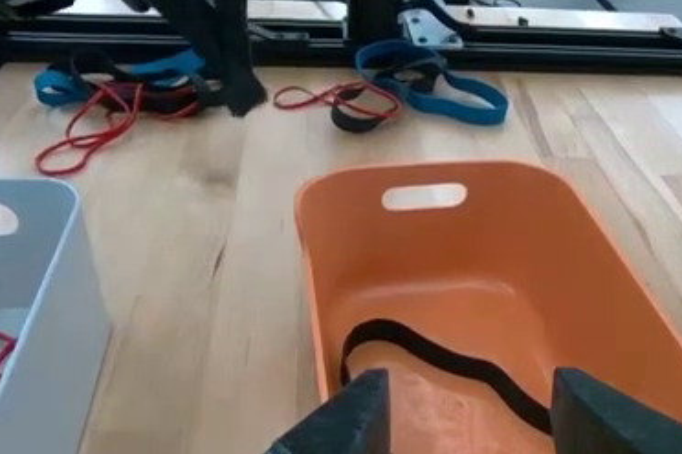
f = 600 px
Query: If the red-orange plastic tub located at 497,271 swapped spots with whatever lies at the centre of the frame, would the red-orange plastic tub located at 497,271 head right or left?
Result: left
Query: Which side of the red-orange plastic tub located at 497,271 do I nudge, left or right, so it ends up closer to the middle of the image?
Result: right
